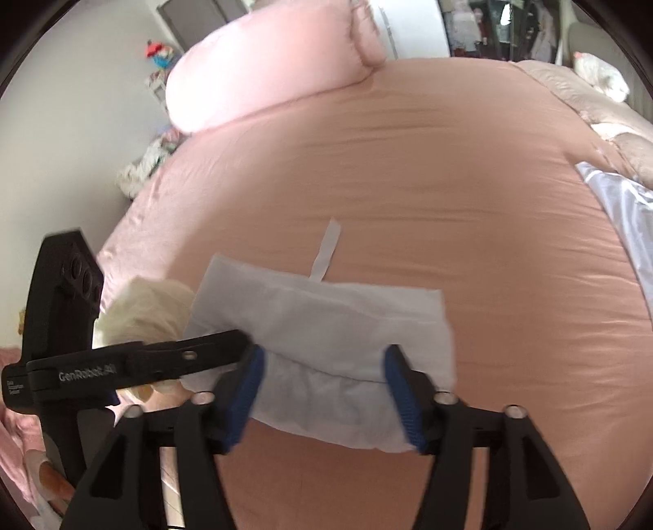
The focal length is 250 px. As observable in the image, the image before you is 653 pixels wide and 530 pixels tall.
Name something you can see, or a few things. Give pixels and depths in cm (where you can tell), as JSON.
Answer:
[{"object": "pink bed sheet", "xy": [408, 171], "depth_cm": 28.5}, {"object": "white garment", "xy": [327, 326]}]

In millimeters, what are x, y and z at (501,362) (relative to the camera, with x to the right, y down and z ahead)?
(131, 60, 148)

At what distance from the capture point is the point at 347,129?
0.396 meters

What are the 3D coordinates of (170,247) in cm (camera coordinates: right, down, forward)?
(-28.6, -6.4, 39.5)

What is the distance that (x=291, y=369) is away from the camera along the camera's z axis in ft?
0.452

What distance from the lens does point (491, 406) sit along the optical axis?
0.442 feet

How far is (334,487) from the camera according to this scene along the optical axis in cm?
14.1

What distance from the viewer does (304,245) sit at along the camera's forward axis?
274 mm

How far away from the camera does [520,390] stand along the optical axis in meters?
0.130

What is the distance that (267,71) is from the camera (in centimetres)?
51.3

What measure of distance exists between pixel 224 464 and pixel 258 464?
0.129ft

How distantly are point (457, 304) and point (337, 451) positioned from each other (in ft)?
0.489

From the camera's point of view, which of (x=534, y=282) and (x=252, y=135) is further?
(x=252, y=135)

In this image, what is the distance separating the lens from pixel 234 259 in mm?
304

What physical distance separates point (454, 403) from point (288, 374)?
9.5 centimetres

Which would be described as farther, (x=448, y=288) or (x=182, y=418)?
(x=448, y=288)

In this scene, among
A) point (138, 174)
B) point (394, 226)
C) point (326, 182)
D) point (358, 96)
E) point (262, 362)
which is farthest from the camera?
point (138, 174)

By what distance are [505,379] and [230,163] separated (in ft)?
1.976
